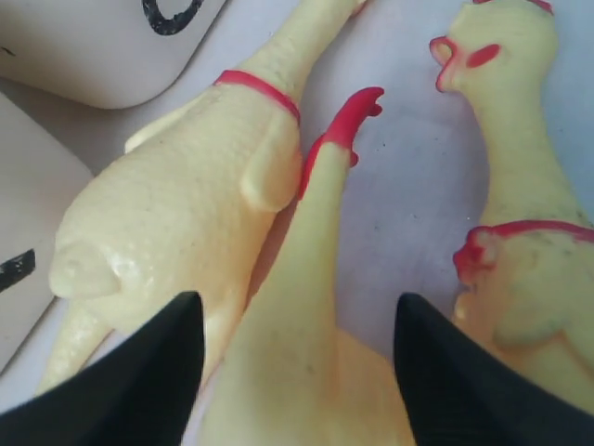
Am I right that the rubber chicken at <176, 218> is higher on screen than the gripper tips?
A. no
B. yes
B.
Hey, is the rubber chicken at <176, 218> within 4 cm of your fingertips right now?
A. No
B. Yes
A.
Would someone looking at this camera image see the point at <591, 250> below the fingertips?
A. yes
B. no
B.
